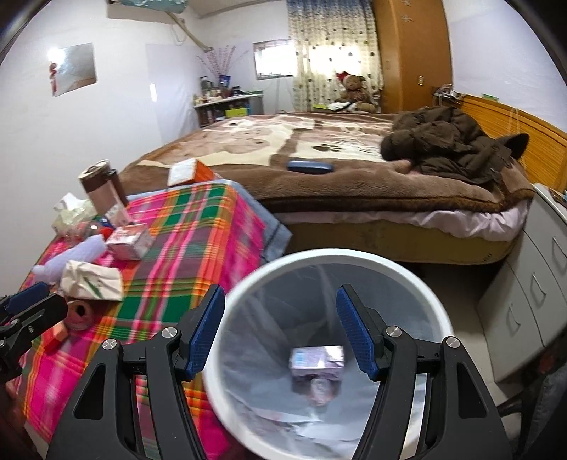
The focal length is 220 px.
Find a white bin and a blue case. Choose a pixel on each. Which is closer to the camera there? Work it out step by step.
White bin: at (354, 257), depth ≈ 24.9 cm
Blue case: at (310, 166), depth ≈ 63.3 cm
Depths: 24.9 < 63.3
Closer: white bin
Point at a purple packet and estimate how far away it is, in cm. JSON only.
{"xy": [317, 361], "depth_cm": 24.8}
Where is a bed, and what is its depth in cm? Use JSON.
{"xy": [319, 142], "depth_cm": 91.1}
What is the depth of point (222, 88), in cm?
217.6
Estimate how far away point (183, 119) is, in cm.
193.9
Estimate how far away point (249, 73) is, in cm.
209.9
